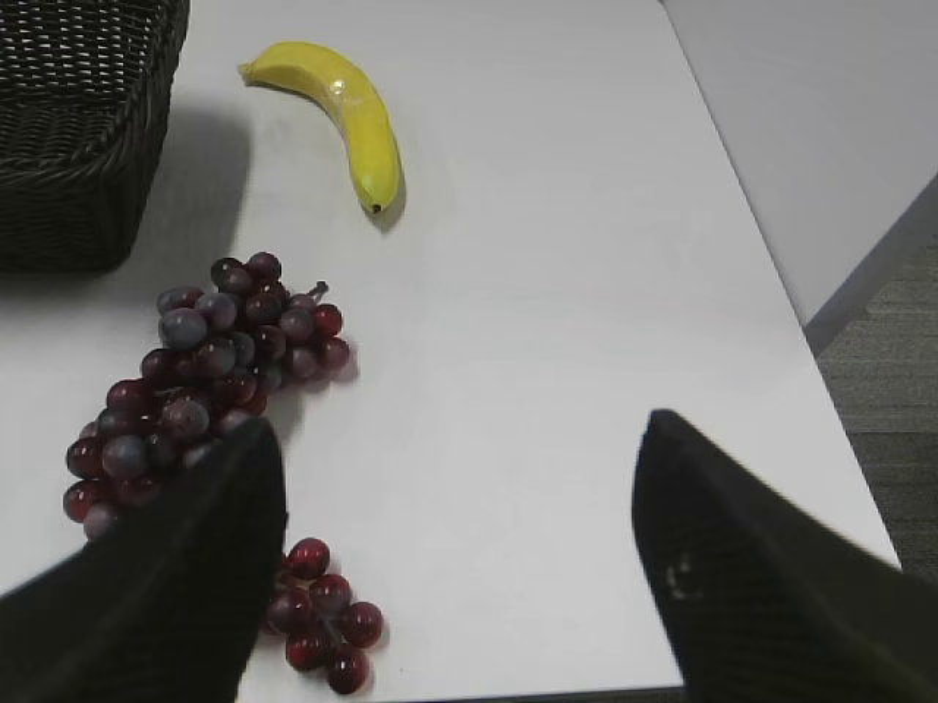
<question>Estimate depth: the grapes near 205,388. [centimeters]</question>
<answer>32.2 centimetres.</answer>
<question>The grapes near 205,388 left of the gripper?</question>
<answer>Yes.</answer>
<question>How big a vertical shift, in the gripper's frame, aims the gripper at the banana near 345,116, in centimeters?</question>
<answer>Up 0.1 centimetres.</answer>
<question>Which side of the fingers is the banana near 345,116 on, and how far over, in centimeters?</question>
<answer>Left 7.2 centimetres.</answer>
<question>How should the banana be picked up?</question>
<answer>Gently, around its middle.</answer>
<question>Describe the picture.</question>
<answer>A banana, dark red grapes and a dark woven basket sit on a white table, with two dark gripper fingers in the foreground.</answer>
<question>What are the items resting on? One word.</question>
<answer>Table</answer>
